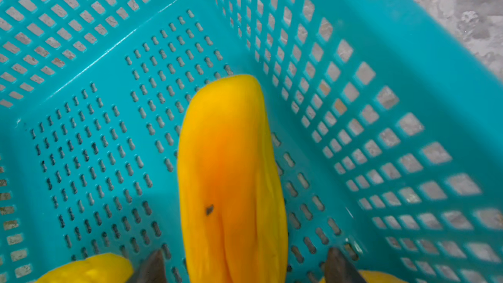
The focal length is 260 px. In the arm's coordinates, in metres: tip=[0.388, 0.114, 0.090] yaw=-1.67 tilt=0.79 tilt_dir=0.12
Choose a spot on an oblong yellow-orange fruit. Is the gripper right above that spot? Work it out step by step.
Oblong yellow-orange fruit: at (231, 194)
Going straight down, the gripper lands at: (252, 249)
Gap right in the image ≈ -0.010 m
Gap up in the image ≈ 0.023 m
Image right, in the arm's axes = (cos(yaw), sin(yaw)) = (cos(-1.67), sin(-1.67)) = (-0.099, -0.995)
Image up, in the arm's axes = (-sin(yaw), cos(yaw)) = (0.995, -0.099)
Move = gap right × image right + gap up × image up = -0.010 × (-0.099, -0.995) + 0.023 × (0.995, -0.099) = (0.024, 0.008) m
Goal = tip + move = (0.388, 0.114) + (0.024, 0.008) = (0.412, 0.122) m
Length of the move = √(0.024² + 0.008²) = 0.025 m
Lined up (within 0.02 m)? 0.025 ≥ 0.02, so no
